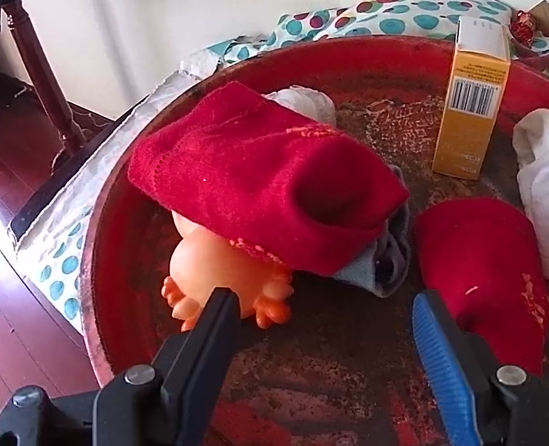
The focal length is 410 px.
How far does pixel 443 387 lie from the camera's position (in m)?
0.084

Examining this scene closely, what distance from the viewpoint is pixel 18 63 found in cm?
164.3

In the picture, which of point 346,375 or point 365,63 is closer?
point 346,375

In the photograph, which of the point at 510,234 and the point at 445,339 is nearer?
the point at 445,339

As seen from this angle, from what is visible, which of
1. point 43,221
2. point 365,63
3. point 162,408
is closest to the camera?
point 162,408

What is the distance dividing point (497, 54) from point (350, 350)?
0.160 metres

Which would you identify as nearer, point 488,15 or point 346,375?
point 346,375

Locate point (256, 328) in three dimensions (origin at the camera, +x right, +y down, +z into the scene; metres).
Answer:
(-0.009, 0.051, 0.189)

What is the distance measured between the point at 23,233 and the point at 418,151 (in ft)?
1.603

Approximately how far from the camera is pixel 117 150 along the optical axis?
1.791 ft

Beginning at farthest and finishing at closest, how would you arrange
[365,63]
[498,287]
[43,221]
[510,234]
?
[43,221] > [365,63] > [510,234] > [498,287]

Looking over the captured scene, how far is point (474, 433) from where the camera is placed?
0.063 meters

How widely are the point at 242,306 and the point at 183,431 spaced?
0.095 meters

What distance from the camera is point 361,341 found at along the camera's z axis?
17.7 centimetres

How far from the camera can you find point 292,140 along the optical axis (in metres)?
0.141

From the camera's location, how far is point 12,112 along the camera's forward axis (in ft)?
5.446

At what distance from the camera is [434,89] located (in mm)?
287

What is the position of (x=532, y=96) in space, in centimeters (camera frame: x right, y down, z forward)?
(18.7, -9.1, 24.1)

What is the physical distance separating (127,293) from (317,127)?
130 mm

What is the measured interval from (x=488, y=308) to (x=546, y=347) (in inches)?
2.94

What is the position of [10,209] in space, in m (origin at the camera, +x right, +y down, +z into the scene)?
(-0.944, -0.025, 1.211)

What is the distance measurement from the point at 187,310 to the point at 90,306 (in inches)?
1.78

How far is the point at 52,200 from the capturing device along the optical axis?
0.498 meters
